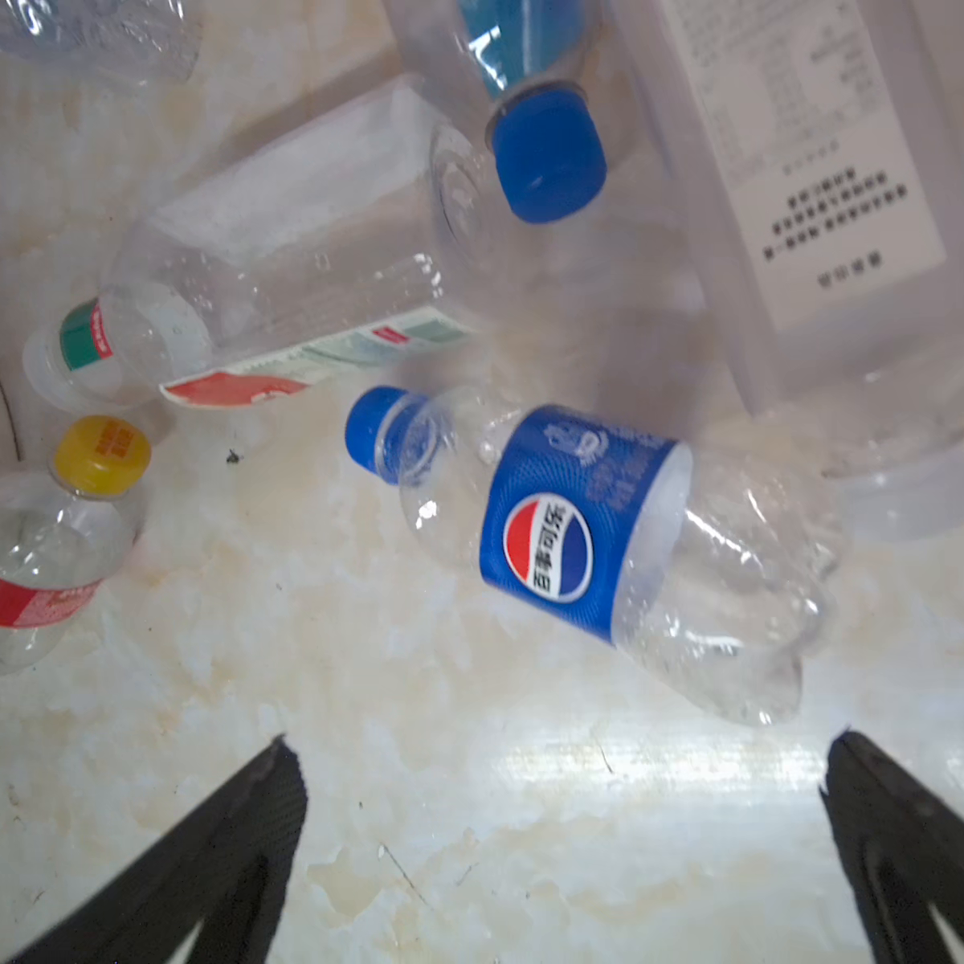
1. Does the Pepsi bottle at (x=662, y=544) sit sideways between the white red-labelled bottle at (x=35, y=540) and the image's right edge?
yes
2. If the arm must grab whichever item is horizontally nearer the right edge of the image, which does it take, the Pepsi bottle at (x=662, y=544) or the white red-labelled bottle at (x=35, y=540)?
the Pepsi bottle
